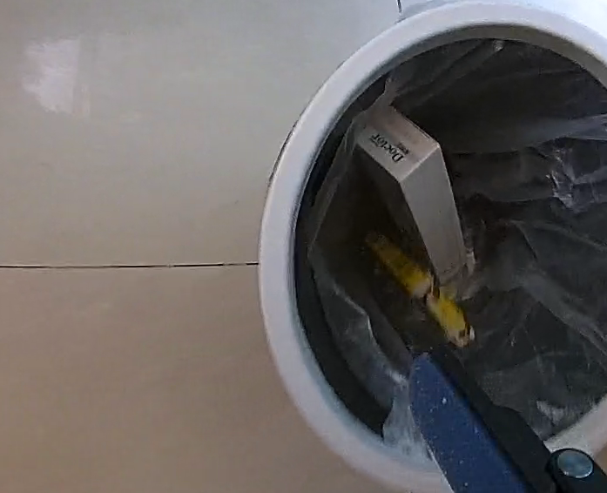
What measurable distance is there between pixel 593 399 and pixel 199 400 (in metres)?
0.360

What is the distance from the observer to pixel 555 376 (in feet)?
0.985

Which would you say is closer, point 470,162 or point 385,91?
point 385,91

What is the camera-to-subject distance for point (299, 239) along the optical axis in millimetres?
232

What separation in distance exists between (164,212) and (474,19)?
13.81 inches

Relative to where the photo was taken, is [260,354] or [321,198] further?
[260,354]

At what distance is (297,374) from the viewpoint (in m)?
0.223

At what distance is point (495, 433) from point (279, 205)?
0.150 m

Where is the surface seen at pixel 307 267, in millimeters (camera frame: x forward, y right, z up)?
(245, 2, -10)

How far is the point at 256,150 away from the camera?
48.7cm

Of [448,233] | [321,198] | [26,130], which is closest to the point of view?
[321,198]

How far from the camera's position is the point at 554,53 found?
24.3 cm

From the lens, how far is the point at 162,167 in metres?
0.485

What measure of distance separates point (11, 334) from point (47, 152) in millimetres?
199

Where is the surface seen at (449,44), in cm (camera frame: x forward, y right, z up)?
(23.7, 7.5, 9.5)

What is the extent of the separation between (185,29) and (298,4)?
11.5cm

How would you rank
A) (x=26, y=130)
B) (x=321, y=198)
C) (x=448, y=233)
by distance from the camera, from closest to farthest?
1. (x=321, y=198)
2. (x=448, y=233)
3. (x=26, y=130)

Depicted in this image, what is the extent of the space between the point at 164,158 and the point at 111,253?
0.107m

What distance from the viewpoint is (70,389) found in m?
0.493

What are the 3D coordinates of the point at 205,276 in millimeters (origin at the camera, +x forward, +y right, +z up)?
(491, -92, -29)

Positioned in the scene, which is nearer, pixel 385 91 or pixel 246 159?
pixel 385 91

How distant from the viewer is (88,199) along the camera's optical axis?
484mm

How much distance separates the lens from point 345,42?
1.590 ft
